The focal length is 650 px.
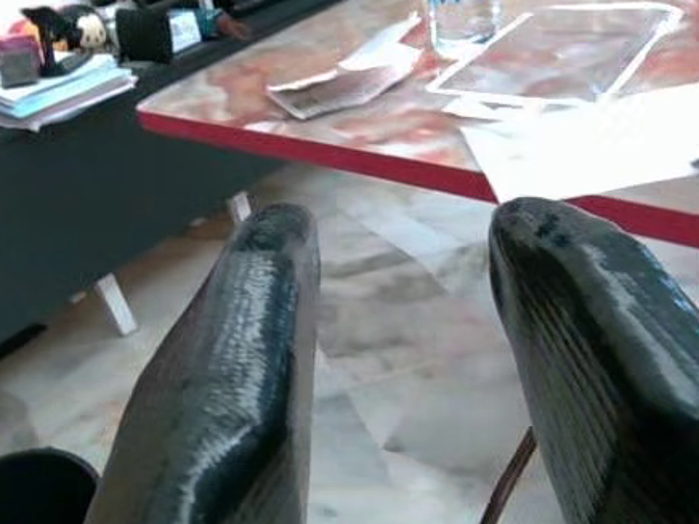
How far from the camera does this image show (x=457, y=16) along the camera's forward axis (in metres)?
0.494

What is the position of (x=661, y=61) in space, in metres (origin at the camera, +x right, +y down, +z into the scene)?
(0.194, -0.125, 0.410)

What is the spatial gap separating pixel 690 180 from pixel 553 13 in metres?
0.259

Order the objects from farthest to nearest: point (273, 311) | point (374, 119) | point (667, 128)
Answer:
point (374, 119), point (667, 128), point (273, 311)

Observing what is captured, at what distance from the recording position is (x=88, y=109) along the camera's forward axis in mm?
1156

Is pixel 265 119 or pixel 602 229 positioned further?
pixel 265 119

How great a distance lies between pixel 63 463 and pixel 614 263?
2.992 feet

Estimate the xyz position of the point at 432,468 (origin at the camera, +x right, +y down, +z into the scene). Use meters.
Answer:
(0.134, 0.340, 1.064)

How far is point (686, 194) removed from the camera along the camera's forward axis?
29.9 cm

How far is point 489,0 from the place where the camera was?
0.499m

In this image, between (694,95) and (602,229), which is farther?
(694,95)

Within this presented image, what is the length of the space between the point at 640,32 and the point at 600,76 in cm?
7.5

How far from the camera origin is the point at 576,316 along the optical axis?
0.066 metres

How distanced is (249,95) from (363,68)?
12.0 cm

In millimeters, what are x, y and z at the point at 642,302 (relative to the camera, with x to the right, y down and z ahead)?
(28, 4, 64)

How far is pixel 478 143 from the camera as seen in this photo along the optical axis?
36.8 cm

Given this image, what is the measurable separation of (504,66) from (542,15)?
0.109 meters

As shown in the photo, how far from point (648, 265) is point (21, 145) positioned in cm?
119.7

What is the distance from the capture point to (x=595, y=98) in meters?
0.381

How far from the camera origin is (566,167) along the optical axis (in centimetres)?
32.6

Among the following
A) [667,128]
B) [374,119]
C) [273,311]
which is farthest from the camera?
[374,119]

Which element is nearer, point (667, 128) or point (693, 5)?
point (667, 128)

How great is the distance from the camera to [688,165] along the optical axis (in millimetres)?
315
